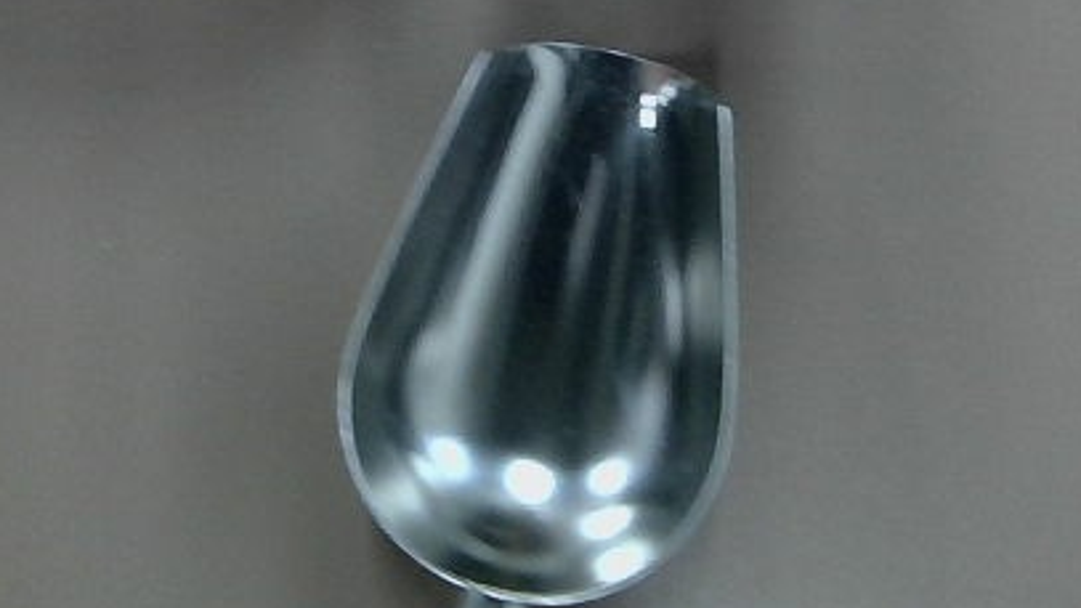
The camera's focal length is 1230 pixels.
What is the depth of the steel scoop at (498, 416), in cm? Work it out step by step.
Actual size: about 10.1 cm
Edges: (338, 416), (731, 416)
Apparent size = 731 - 338 = 393 px
Depth = focal length * actual size / apparent size = 1230 * 10.1 / 393 = 31.6 cm
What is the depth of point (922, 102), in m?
0.347
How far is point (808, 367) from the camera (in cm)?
34.3
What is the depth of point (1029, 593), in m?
0.335
